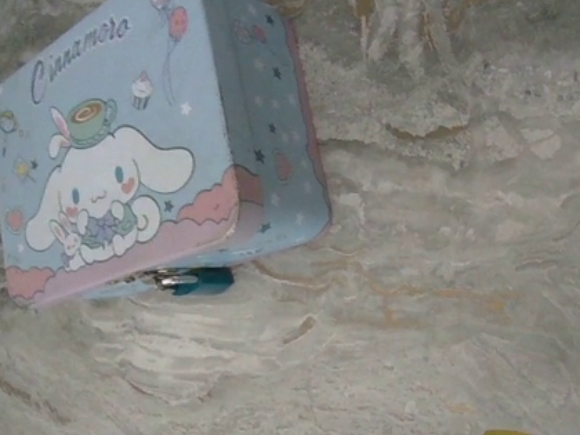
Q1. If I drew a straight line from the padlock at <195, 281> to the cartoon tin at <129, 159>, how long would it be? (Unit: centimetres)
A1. Somewhere around 7.5 cm.

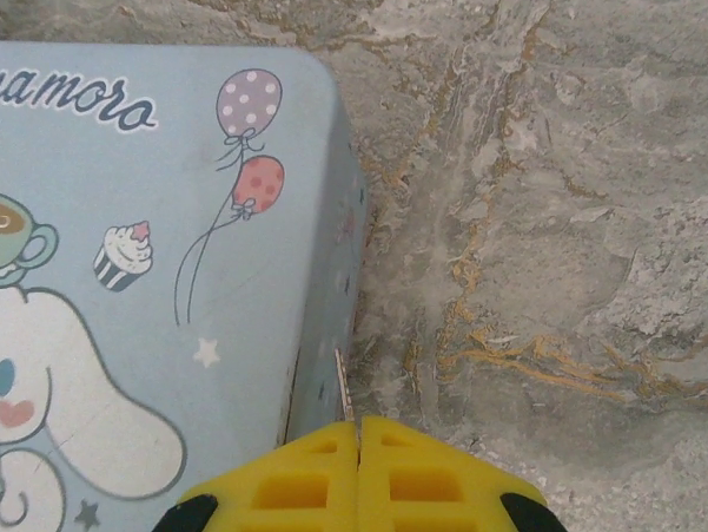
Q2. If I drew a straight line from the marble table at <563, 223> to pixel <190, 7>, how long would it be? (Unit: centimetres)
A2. Somewhere around 18.9 cm.

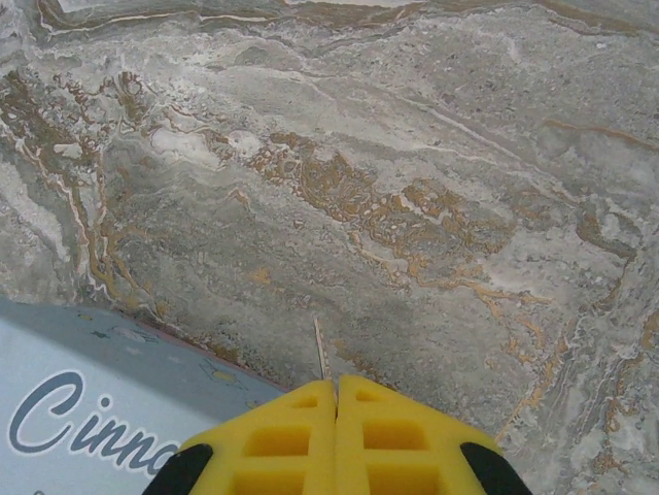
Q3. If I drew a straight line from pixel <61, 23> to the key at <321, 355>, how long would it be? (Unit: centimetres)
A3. Somewhere around 23.0 cm.

